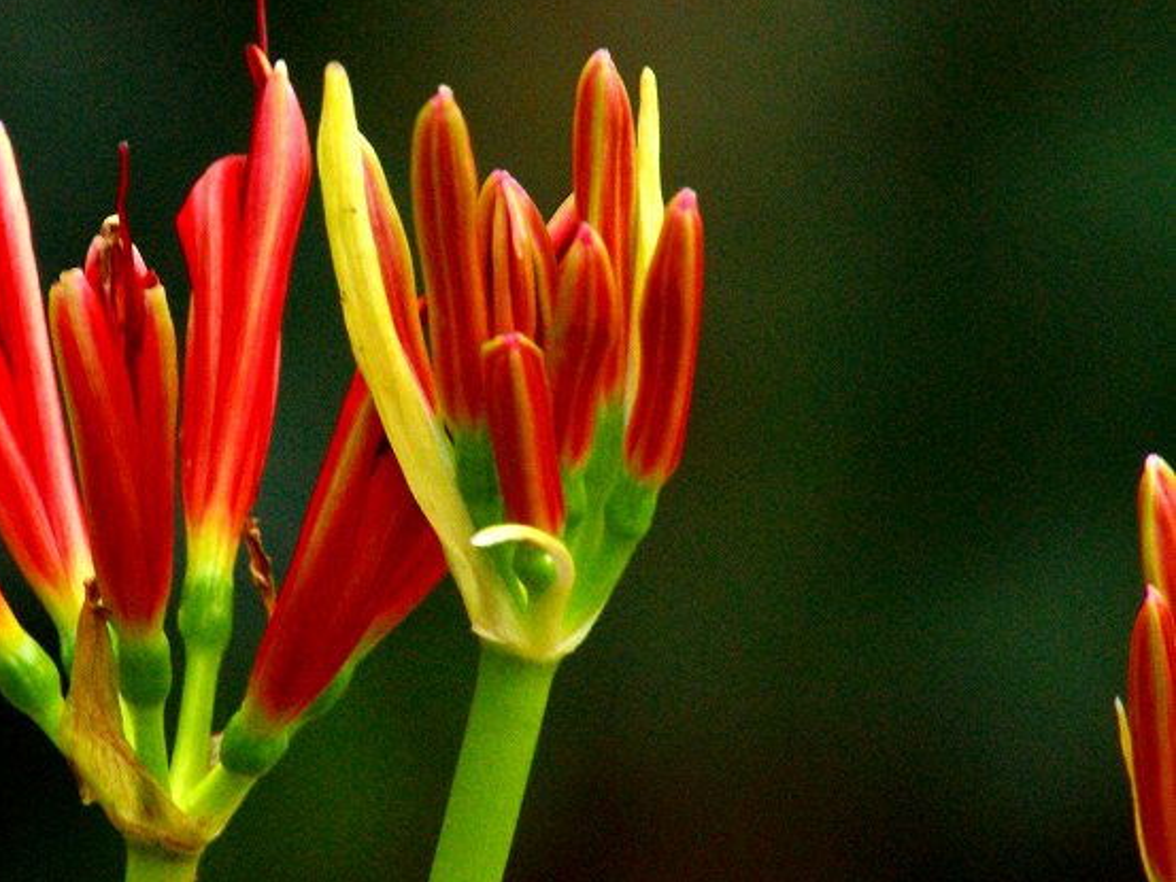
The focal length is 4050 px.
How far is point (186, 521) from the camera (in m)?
0.341
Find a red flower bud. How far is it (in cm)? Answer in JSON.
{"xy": [239, 311], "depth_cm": 33.9}
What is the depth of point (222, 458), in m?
0.341
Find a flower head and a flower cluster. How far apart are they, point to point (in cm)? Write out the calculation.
Flower head: at (524, 349), depth: about 31.2 cm
Flower cluster: at (84, 451), depth: about 32.8 cm
Difference across the image: about 3.5 cm
Depth difference = 32.8 - 31.2 = 1.6 cm
Total distance = sqrt(difference across the image^2 + depth difference^2) = sqrt(3.5^2 + 1.6^2) = 3.8 cm
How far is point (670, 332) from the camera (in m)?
0.318
